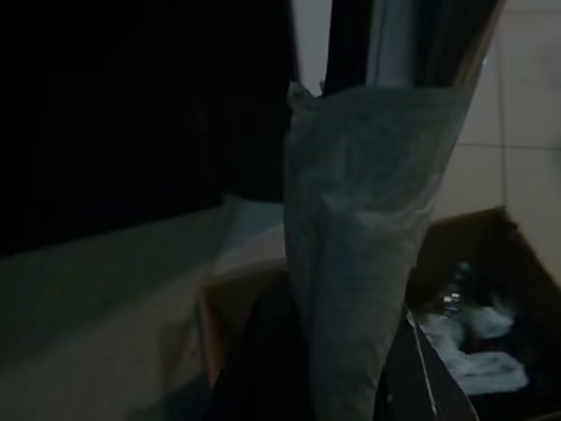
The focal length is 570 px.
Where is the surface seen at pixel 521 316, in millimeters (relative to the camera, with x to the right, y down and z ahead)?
(345, 152, 807)

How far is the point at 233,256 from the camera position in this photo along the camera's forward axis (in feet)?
3.483

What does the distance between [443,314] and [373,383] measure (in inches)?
30.23

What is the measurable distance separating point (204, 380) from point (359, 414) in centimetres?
87.5

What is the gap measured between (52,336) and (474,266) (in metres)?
0.715

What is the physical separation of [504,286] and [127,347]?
0.612m

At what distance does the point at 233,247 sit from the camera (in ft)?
3.532

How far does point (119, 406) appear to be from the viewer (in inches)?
34.75

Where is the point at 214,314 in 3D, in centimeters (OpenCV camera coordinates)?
(-9.5, 15.0, 81.3)

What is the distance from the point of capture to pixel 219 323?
0.819m

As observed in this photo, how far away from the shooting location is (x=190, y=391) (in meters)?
0.887

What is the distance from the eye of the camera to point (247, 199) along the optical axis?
1162 millimetres

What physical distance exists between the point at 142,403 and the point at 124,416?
0.102 feet

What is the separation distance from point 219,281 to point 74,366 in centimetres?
33.0

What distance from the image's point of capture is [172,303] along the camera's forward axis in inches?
39.40

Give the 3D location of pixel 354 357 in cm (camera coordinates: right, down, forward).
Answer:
(0.8, 1.7, 6.4)

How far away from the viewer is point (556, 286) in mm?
729

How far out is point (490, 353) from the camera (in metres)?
0.719
